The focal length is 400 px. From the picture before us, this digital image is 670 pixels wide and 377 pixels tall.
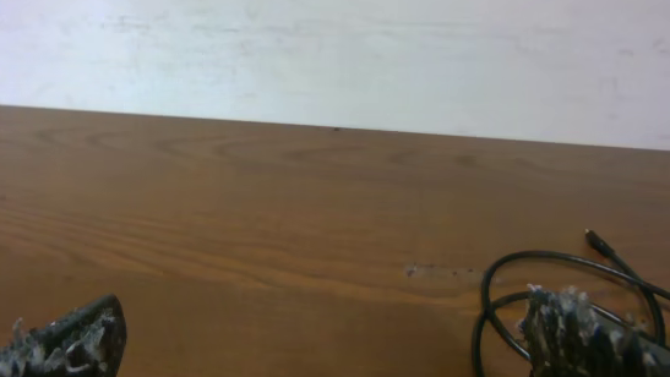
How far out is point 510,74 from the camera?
0.545 metres

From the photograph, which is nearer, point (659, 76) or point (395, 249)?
point (395, 249)

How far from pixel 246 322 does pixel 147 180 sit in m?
0.260

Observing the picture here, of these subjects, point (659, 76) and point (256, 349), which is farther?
point (659, 76)

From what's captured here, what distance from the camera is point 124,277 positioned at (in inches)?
13.09

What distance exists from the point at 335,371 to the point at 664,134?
0.572 meters

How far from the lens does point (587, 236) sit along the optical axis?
393mm

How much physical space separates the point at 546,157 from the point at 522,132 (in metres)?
0.054

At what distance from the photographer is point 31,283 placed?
32.1cm

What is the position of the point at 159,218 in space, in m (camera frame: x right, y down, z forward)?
(-0.183, 0.031, 0.405)

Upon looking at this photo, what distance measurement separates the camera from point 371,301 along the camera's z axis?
0.320 metres

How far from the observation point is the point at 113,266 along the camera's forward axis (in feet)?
1.123

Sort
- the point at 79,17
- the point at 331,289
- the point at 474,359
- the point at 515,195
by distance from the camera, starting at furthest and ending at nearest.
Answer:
the point at 79,17 > the point at 515,195 > the point at 331,289 > the point at 474,359

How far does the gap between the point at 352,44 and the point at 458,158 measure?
213 millimetres

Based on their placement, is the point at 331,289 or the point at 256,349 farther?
the point at 331,289

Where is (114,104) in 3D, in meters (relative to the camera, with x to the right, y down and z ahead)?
(-0.369, -0.140, 0.645)

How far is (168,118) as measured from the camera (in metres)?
0.635

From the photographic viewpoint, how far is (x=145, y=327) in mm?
289

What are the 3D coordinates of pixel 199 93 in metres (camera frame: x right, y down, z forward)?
(-0.215, -0.150, 0.616)

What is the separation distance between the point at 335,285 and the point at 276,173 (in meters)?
0.202

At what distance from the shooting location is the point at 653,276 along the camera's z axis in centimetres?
35.5

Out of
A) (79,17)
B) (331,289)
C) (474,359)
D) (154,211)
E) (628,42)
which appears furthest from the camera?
(79,17)

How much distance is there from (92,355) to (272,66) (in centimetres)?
54.7
